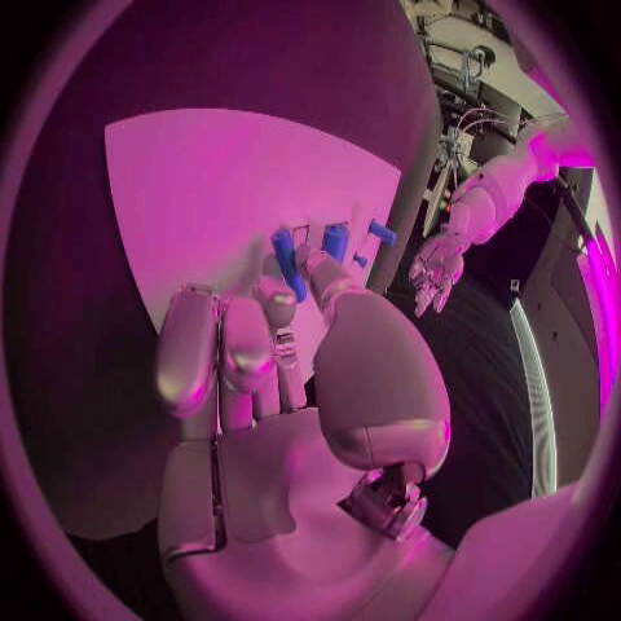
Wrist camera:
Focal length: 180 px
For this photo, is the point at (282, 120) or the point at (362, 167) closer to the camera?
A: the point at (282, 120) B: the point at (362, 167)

A: the point at (282, 120)

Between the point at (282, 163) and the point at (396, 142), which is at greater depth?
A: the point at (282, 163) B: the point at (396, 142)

B: the point at (396, 142)

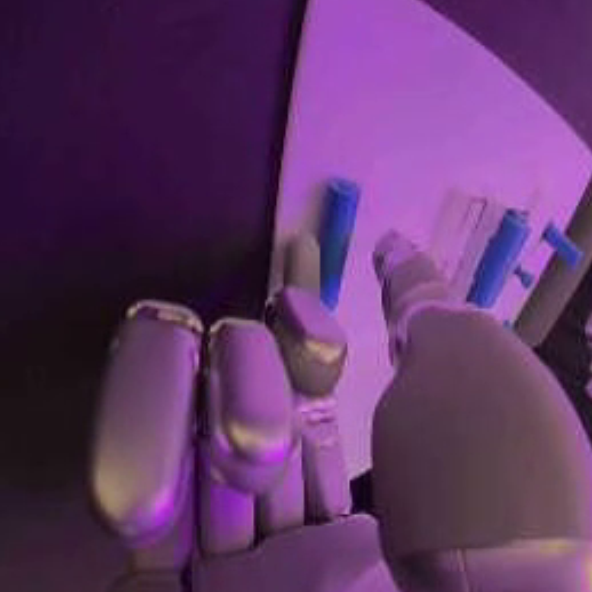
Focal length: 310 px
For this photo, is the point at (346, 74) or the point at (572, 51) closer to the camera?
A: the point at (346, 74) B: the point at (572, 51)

A: the point at (346, 74)

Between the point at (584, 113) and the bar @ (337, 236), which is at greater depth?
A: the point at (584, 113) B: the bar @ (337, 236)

A: the point at (584, 113)

